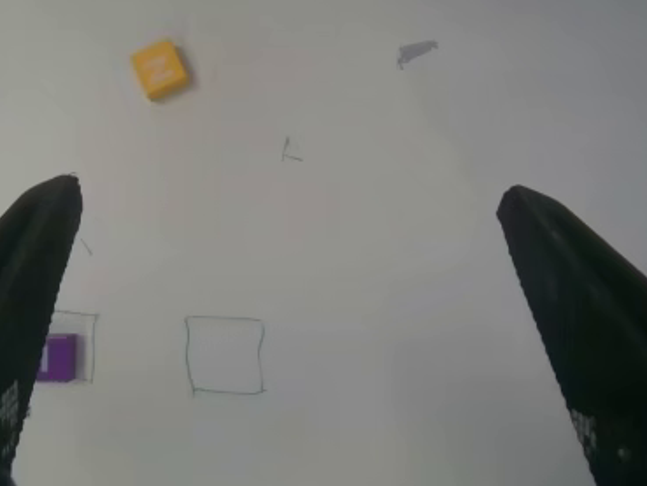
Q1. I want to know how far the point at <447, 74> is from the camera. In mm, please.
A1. 383 mm

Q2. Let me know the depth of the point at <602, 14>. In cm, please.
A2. 39.3 cm

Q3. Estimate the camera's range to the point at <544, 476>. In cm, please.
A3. 37.3 cm

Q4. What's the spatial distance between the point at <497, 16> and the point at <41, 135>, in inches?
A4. 12.4 in

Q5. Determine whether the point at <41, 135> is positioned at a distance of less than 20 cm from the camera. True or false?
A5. False

